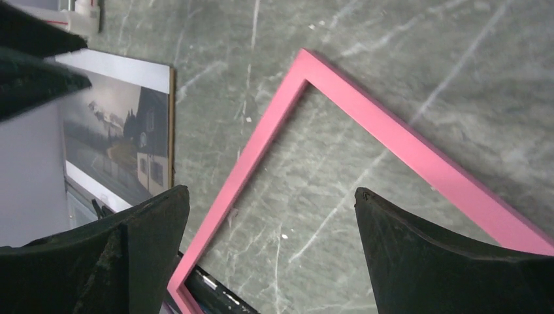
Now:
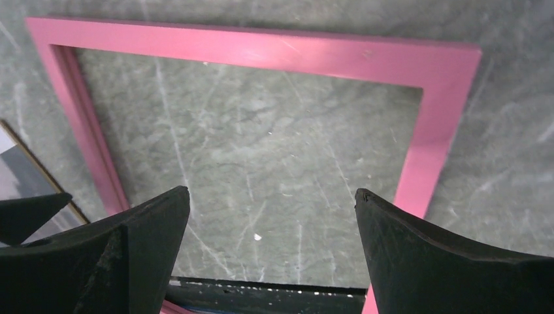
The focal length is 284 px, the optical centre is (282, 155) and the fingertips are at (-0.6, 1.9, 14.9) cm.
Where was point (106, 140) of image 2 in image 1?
[265, 156]
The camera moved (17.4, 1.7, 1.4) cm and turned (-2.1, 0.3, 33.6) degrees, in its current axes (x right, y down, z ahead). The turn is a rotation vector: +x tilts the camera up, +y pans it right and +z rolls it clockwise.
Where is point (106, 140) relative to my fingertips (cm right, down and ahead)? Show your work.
Match in image 1: (265, 156)
Lens distortion: small
Without the rotation = (265, 156) rotated by (2.1, -0.3, -33.6) degrees = (264, 156)
Parallax in x = 264 - 106 = 158 px
Pixels from centre = 264 - 282 = -18 px
Depth = (focal length * move right - pixels from centre * move ahead) / parallax = (284 * 17.4 - (-18) * 1.4) / 158 = (4941.6 - (-25.2)) / 158 = 4966.8 / 158 = 31.4 cm
Right of the camera = (x - centre x) * depth / focal length = (106 - 282) * 31.4 / 284 = -19.5 cm
Down from the camera = (y - centre y) * depth / focal length = (140 - 155) * 31.4 / 284 = -1.7 cm
Offset = (right, down, depth) - fingertips = (-19.5, -1.7, 31.4) - (-0.6, 1.9, 14.9) = (-18.9, -3.6, 16.5) cm
Between the fingers? no
